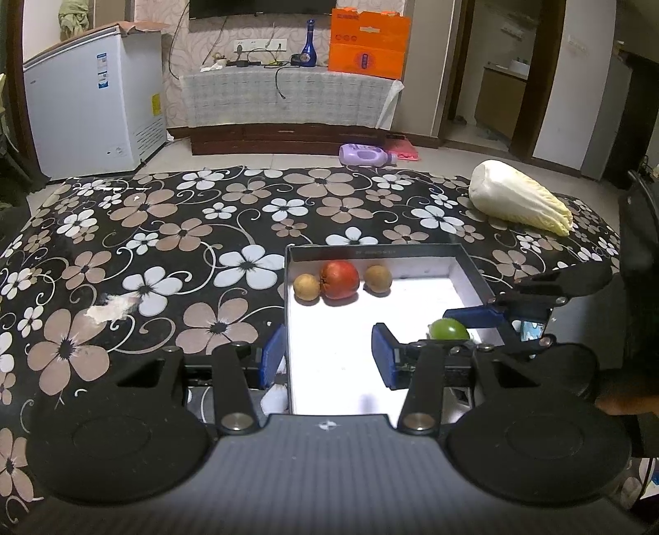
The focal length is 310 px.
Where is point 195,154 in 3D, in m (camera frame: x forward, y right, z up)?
(1.656, -0.800, 0.625)

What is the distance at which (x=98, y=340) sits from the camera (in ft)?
0.68

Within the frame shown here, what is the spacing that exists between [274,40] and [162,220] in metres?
1.81

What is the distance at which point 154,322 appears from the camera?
23.6 centimetres

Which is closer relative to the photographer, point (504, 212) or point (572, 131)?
point (504, 212)

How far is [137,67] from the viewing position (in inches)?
47.19

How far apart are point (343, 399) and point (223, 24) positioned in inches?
83.80

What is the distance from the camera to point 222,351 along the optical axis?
9.7 cm

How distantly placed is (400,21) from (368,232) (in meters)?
1.46

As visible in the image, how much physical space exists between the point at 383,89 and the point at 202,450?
1740mm

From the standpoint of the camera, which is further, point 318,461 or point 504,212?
point 504,212

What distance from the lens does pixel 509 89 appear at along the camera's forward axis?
2.38 m

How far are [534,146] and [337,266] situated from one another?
279.6cm

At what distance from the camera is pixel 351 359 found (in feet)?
0.75

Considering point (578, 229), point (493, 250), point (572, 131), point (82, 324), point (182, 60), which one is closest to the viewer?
point (82, 324)

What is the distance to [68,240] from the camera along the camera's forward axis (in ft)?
0.99

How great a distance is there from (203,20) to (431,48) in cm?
151.0

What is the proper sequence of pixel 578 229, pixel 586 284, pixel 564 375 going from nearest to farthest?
pixel 564 375
pixel 586 284
pixel 578 229

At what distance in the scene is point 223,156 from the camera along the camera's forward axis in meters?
1.65

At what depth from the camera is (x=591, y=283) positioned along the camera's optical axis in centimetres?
14.8

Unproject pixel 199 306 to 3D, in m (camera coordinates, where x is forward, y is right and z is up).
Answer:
(0.256, -0.116, -0.043)

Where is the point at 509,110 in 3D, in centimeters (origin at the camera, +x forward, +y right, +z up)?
(246.2, 183.0, 150.4)

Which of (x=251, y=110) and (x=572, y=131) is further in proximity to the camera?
(x=572, y=131)
